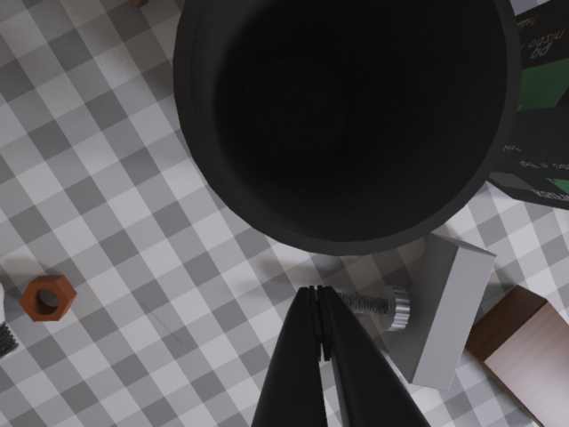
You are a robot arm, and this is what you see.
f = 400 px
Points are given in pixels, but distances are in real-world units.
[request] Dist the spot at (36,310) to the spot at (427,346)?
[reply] 0.156 m
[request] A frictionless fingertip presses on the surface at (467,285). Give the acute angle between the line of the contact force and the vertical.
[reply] 0°
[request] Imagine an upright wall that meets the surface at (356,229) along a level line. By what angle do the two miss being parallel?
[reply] 7°
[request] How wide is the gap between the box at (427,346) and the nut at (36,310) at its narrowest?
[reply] 0.139 m
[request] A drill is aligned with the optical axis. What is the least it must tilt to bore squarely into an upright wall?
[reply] 78°
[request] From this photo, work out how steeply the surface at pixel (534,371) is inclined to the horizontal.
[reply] 0°
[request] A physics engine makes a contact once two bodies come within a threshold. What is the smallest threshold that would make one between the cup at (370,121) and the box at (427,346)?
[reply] 0.053 m
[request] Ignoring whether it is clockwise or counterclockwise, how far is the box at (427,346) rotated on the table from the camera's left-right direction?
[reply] 74°
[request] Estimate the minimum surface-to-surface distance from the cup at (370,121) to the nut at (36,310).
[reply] 0.087 m
